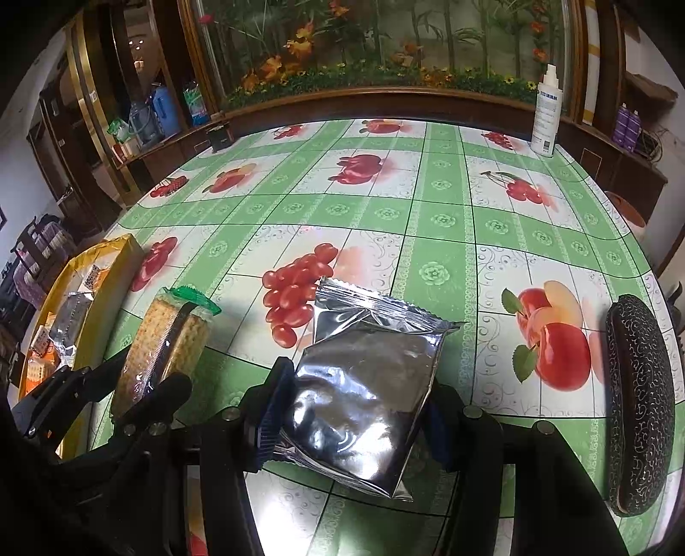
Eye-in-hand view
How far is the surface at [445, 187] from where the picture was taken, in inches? 10.0 in
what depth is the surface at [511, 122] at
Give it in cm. 76.3 cm
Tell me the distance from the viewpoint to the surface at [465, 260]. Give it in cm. 18.8 cm
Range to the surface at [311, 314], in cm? 17.4 cm
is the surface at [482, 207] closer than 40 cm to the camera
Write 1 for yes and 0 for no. 1
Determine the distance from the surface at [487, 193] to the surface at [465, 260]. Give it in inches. 4.5 in
